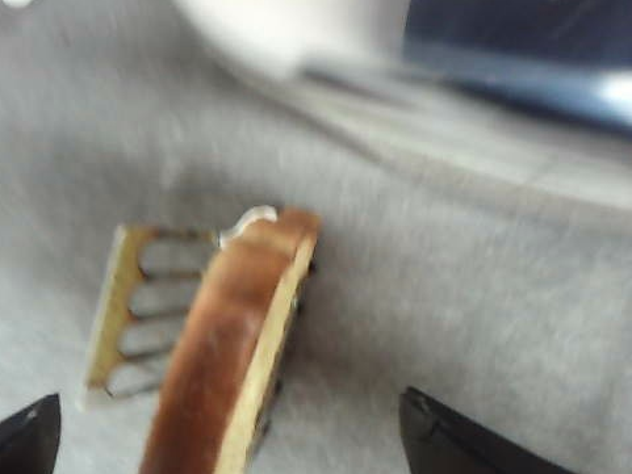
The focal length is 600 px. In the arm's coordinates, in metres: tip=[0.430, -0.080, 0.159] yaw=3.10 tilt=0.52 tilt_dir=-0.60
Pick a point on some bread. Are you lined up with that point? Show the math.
Bread: at (216, 407)
Going straight down, the gripper lands at: (238, 405)
Error right in the image ≈ -0.005 m
Error up in the image ≈ 0.000 m
Image right, in the arm's axes = (cos(yaw), sin(yaw)) = (cos(3.10), sin(3.10)) = (-0.999, 0.042)
Image up, in the arm's axes = (-sin(yaw), cos(yaw)) = (-0.042, -0.999)
Move = error right * image right + error up * image up = -0.005 * (-0.999, 0.042) + 0.000 * (-0.042, -0.999) = (0.005, 0.000) m
Goal = tip + move = (0.430, -0.080) + (0.005, 0.000) = (0.435, -0.080) m
Distance to move = sqrt(0.005^2 + 0.000^2) = 0.005 m
Lined up (within 0.02 m)? 0.005 < 0.02, so yes
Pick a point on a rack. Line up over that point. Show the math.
Rack: at (146, 318)
Going straight down, the gripper lands at: (238, 405)
Error right in the image ≈ -0.107 m
Error up in the image ≈ 0.000 m
Image right, in the arm's axes = (cos(yaw), sin(yaw)) = (cos(3.10), sin(3.10)) = (-0.999, 0.042)
Image up, in the arm's axes = (-sin(yaw), cos(yaw)) = (-0.042, -0.999)
Move = error right * image right + error up * image up = -0.107 * (-0.999, 0.042) + 0.000 * (-0.042, -0.999) = (0.107, -0.004) m
Goal = tip + move = (0.430, -0.080) + (0.107, -0.004) = (0.537, -0.084) m
Distance to move = sqrt(0.107^2 + (-0.004)^2) = 0.107 m
Lined up to begin with (within 0.02 m)? 0.107 >= 0.02, so no
